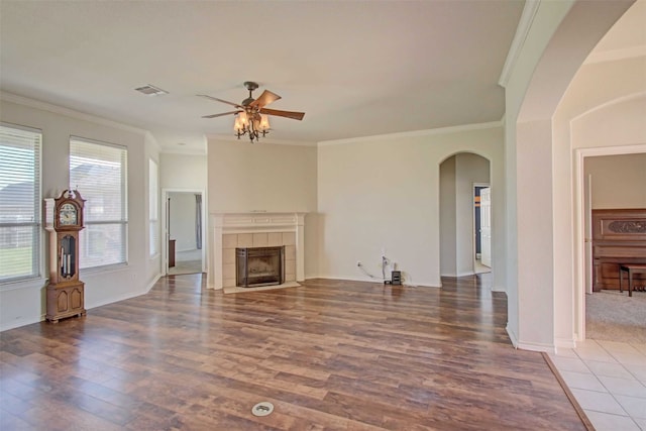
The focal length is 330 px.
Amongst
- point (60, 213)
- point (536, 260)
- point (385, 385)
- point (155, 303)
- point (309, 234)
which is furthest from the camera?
point (309, 234)

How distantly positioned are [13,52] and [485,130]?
21.1 ft

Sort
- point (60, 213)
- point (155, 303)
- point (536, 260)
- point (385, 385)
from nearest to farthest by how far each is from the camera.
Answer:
point (385, 385), point (536, 260), point (60, 213), point (155, 303)

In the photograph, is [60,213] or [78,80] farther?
[60,213]

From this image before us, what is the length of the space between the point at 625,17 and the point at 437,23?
1.41 m

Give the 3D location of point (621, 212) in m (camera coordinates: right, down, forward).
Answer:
(5.29, -0.05, 5.81)

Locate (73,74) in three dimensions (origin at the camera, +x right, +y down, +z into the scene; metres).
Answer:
(-2.73, -1.54, 3.57)

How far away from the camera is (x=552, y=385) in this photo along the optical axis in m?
2.62

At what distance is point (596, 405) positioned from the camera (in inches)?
92.8

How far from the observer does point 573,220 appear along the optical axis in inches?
131

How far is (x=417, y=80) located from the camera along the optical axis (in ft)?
12.5

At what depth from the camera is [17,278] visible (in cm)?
423

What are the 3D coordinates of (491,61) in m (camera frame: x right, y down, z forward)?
(1.70, -1.57, 3.32)

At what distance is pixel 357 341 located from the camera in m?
3.56

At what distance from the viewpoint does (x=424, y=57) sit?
3223 millimetres

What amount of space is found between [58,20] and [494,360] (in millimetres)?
4718

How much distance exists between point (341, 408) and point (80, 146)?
5.28 metres

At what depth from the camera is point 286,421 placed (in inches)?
86.7

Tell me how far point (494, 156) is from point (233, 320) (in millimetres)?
5077

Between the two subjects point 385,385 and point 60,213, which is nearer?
point 385,385

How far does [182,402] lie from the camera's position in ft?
8.02

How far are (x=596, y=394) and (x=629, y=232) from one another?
483cm
